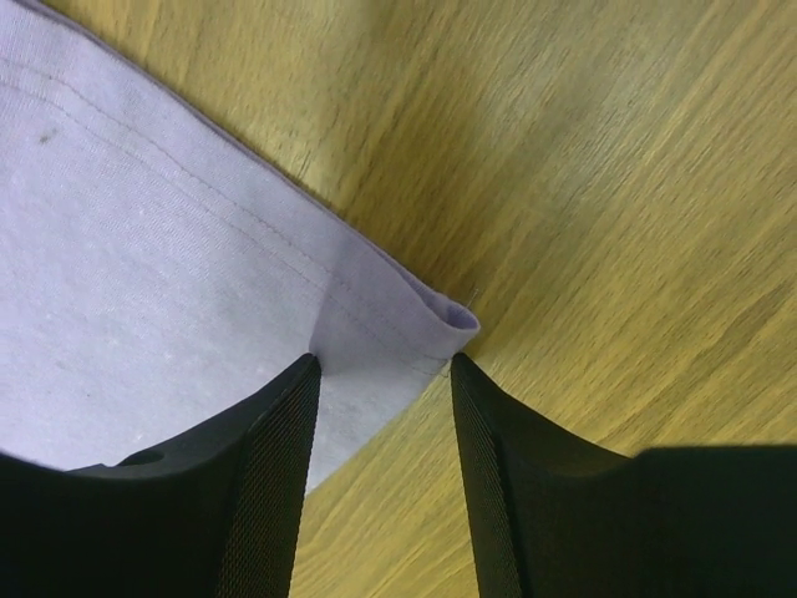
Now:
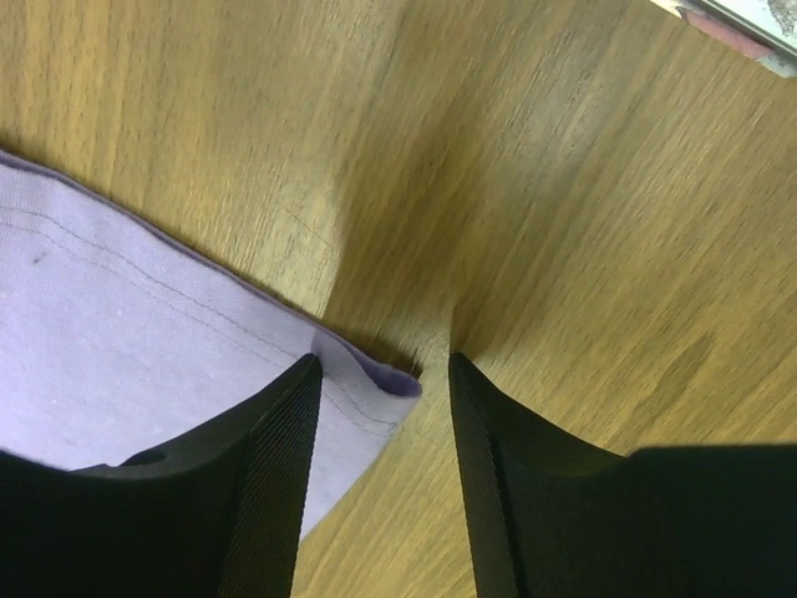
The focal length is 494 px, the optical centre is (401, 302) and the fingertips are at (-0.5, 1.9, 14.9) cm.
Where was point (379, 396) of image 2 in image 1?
[434, 327]
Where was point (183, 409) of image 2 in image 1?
[202, 332]
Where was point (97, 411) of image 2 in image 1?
[99, 331]
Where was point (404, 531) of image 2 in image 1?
[427, 482]
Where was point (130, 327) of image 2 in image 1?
[151, 230]
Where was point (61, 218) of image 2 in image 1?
[82, 86]
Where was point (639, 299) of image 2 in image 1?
[725, 238]
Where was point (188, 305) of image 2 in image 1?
[226, 208]
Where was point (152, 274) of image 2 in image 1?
[188, 166]
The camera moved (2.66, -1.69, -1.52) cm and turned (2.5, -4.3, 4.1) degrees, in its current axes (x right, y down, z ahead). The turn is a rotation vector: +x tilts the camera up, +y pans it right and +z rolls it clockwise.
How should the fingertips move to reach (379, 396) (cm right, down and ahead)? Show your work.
In image 1: (434, 327)
Lens distortion: small
With the camera's turn undone = (434, 327) rotated by (-2.5, 4.3, -4.1) degrees = (474, 345)
Shift in x = 474 − 379 = 95 px
Pixels from centre = 474 − 401 = 73 px
Depth = (focal length × move right − pixels from centre × move ahead) ÷ shift = (494 × 2.66 − 73 × (-1.52)) ÷ 95 = (1314.04 − (-110.96)) ÷ 95 = 1425 ÷ 95 = 15.0 cm
Right of the camera = (x − centre x) × depth ÷ focal length = (379 − 401) × 15.0 ÷ 494 = -0.7 cm
Down from the camera = (y − centre y) × depth ÷ focal length = (396 − 302) × 15.0 ÷ 494 = 2.9 cm
Offset = (right, down, depth) − fingertips = (-0.7, 2.9, 15.0) − (-0.5, 1.9, 14.9) = (-0.2, 1.0, 0.1) cm
Between the fingers? yes
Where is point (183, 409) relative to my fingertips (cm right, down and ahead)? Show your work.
In image 1: (202, 332)
Lens distortion: small
With the camera's turn undone = (202, 332) rotated by (-2.5, 4.3, -4.1) degrees = (246, 365)
Shift in x = 246 − 183 = 63 px
Pixels from centre = 246 − 401 = -155 px
Depth = (focal length × move right − pixels from centre × move ahead) ÷ shift = (494 × 2.66 − (-155) × (-1.52)) ÷ 63 = (1314.04 − 235.6) ÷ 63 = 1078.44 ÷ 63 = 17.1 cm
Right of the camera = (x − centre x) × depth ÷ focal length = (183 − 401) × 17.1 ÷ 494 = -7.5 cm
Down from the camera = (y − centre y) × depth ÷ focal length = (409 − 302) × 17.1 ÷ 494 = 3.7 cm
Offset = (right, down, depth) − fingertips = (-7.5, 3.7, 17.1) − (-0.5, 1.9, 14.9) = (-7.0, 1.8, 2.2) cm
Between the fingers? no
